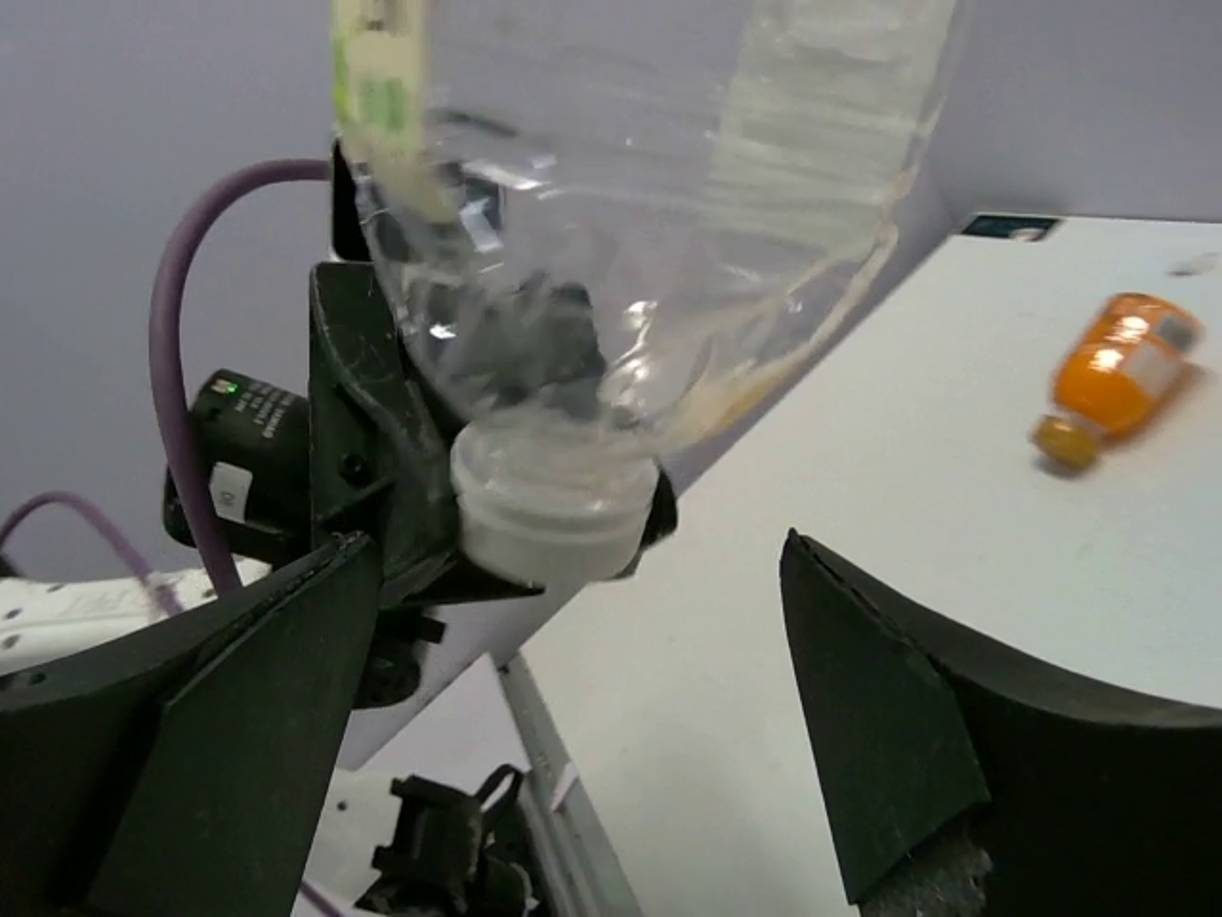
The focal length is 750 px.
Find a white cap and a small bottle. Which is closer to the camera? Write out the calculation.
White cap: pixel (548, 516), depth ≈ 13.3 cm
Small bottle: pixel (1127, 363), depth ≈ 49.8 cm
Compare the depths: 13.3 < 49.8
Closer to the camera: white cap
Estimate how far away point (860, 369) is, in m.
0.771
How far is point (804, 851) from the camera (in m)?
0.471
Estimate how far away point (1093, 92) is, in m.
0.615
